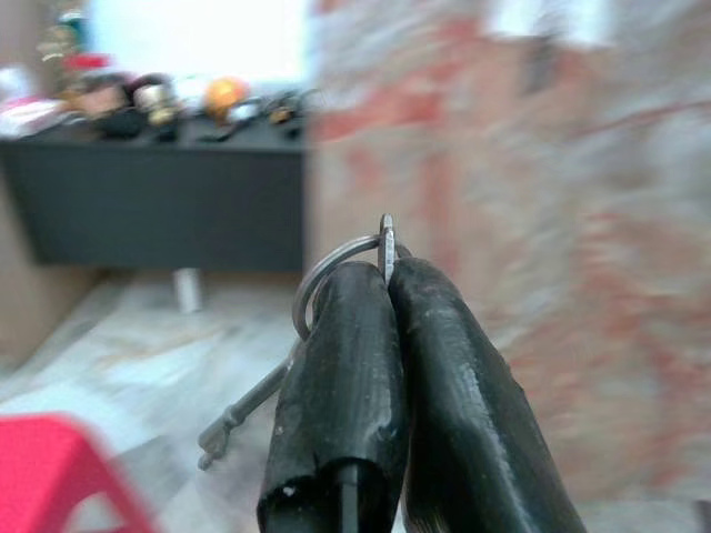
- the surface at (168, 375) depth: 111.2 cm
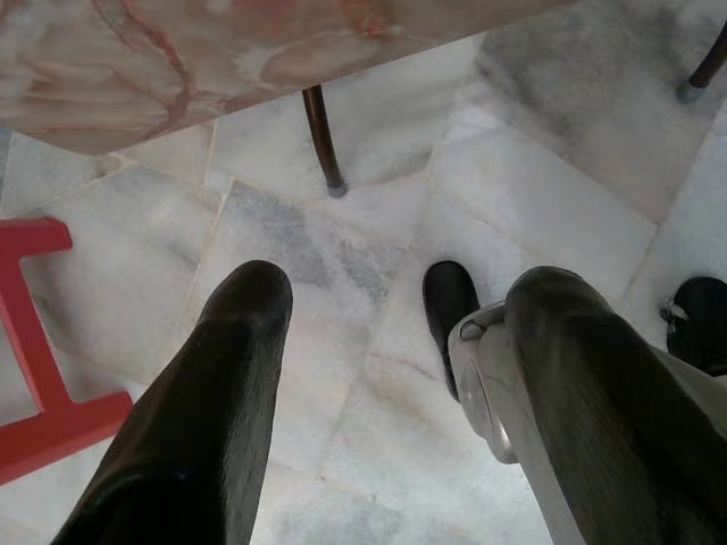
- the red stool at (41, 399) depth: 56.1 cm
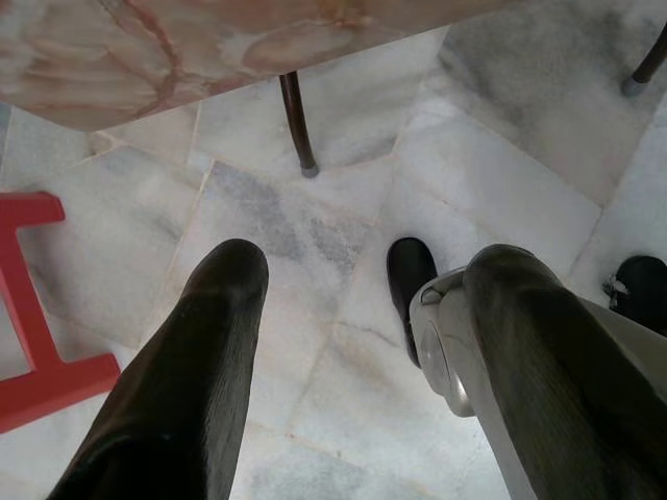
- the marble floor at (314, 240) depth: 64.1 cm
